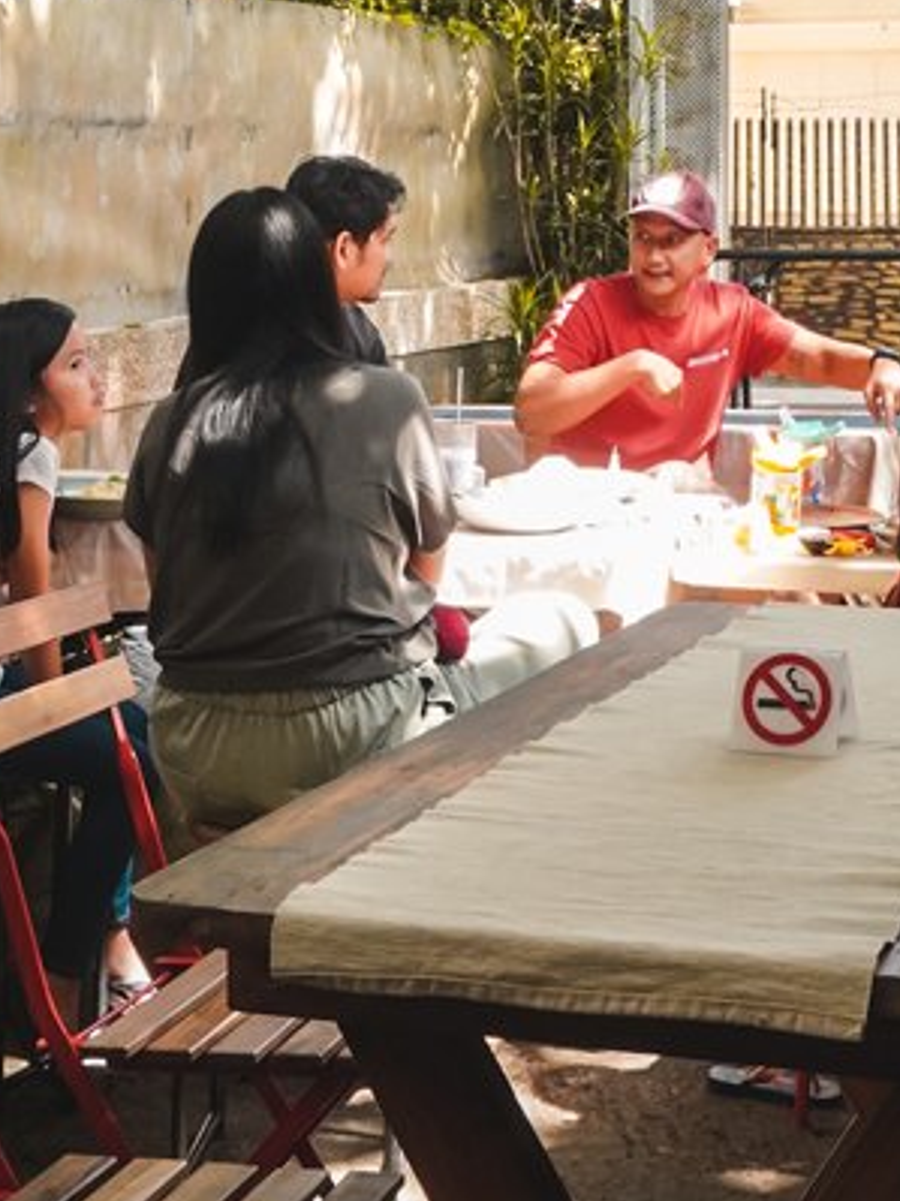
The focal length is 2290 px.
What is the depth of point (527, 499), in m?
4.645
